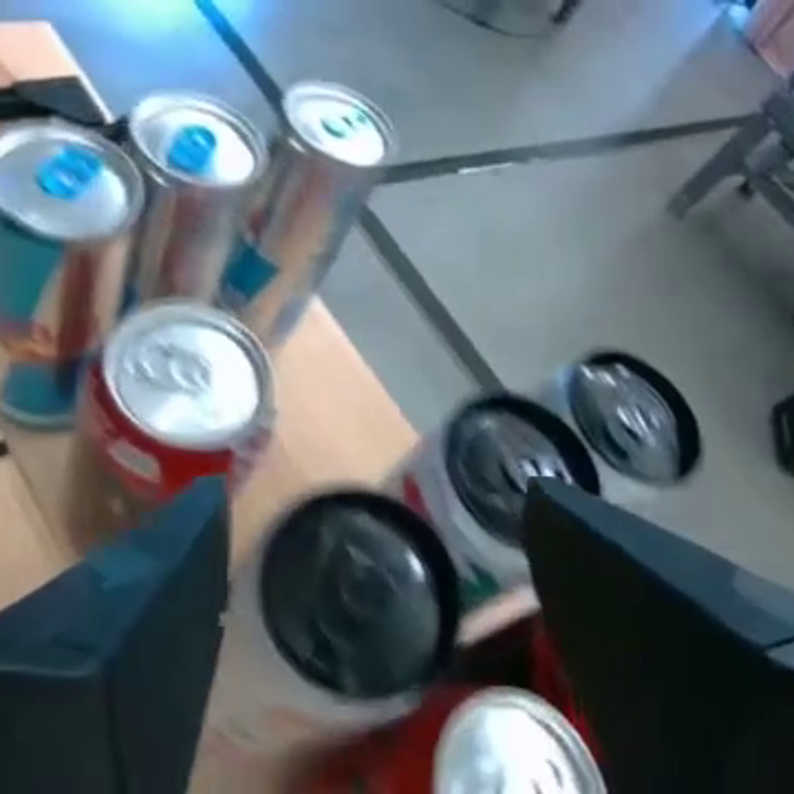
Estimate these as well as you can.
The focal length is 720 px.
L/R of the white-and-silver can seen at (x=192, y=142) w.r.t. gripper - left
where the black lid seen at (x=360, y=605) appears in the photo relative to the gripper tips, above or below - below
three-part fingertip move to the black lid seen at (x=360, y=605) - left: 0.003 m; down: 0.055 m; forward: 0.050 m
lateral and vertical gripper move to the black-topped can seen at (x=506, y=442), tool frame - right: 0.044 m; down: 0.036 m
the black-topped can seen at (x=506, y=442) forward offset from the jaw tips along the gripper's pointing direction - 0.105 m
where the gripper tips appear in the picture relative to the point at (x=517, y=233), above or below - below
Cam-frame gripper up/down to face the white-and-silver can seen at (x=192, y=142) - up
